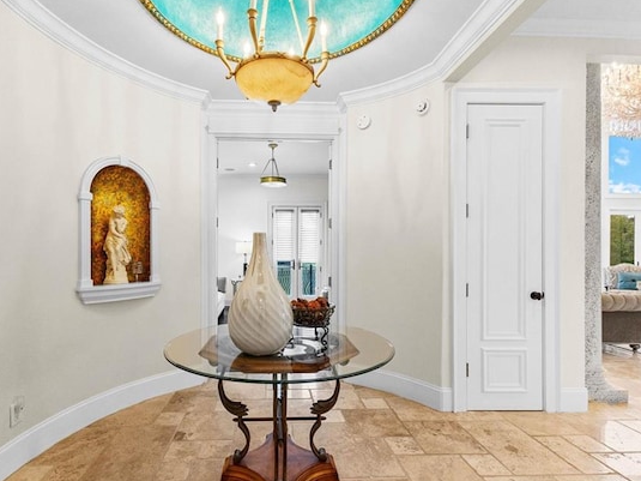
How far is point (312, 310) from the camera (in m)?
1.813
